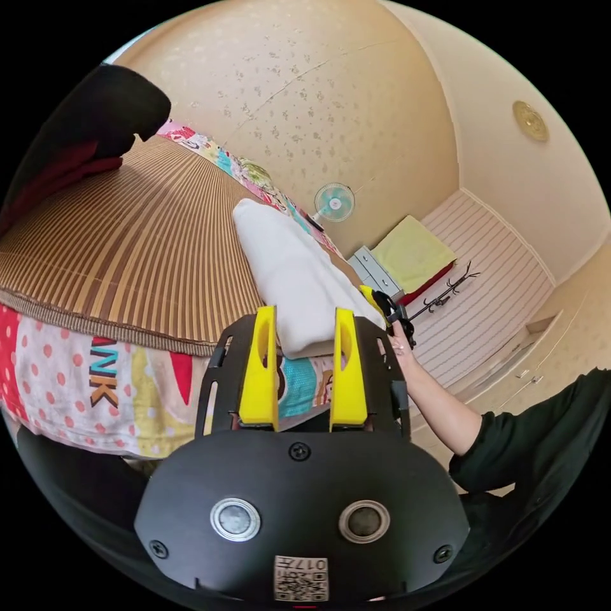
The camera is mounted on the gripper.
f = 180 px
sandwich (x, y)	Not in view.
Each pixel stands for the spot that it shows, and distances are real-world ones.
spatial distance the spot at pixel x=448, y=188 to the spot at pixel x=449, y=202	0.9 ft.
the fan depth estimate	5.6 ft.
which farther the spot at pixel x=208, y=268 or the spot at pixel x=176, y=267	The spot at pixel x=208, y=268.
